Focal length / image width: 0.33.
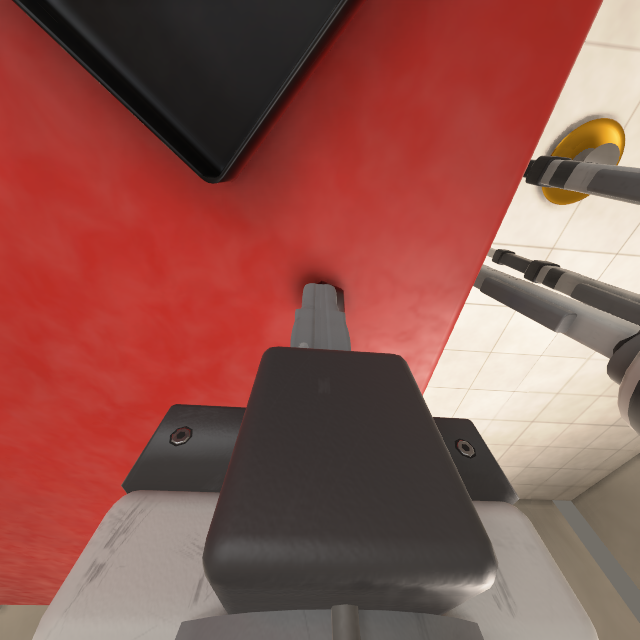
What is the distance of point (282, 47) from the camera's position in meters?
0.139

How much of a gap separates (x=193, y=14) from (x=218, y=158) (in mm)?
67

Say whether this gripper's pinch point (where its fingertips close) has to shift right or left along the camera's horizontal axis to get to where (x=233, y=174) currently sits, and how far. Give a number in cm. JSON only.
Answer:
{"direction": "left", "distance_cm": 5.7}

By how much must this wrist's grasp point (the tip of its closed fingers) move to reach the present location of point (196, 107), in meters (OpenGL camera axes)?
(-0.079, 0.119, 0.014)

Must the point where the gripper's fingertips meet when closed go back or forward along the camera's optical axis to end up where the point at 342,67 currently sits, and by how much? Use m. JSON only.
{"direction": "back", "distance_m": 0.022}

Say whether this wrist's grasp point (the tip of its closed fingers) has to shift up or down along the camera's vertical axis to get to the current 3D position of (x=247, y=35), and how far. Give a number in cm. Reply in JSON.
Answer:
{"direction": "up", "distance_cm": 14.6}

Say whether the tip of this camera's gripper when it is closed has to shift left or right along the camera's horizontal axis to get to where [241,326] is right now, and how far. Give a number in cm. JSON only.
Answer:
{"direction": "left", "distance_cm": 8.1}

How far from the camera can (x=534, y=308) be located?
0.394 m

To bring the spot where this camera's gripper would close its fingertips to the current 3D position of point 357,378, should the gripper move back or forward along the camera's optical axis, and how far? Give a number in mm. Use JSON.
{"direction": "back", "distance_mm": 123}

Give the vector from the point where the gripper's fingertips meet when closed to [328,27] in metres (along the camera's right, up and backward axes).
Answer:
(0.005, 0.123, 0.053)

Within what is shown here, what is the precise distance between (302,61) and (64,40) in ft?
0.387

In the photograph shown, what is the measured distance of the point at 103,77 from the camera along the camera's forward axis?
0.125 m

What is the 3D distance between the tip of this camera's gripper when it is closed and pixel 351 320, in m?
0.085

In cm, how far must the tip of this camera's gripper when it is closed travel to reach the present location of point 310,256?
5.6

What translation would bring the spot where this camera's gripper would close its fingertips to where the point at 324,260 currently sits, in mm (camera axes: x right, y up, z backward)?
(5, 35, -42)

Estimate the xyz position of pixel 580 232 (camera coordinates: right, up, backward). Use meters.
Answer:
(1.116, 0.375, -1.018)

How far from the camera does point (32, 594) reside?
845mm

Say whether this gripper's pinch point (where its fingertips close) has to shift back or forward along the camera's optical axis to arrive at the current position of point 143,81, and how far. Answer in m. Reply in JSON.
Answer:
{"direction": "back", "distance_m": 0.021}

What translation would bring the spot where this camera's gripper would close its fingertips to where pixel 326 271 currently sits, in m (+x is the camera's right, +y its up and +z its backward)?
(0.007, 0.026, -0.048)

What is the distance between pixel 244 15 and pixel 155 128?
8.0 centimetres
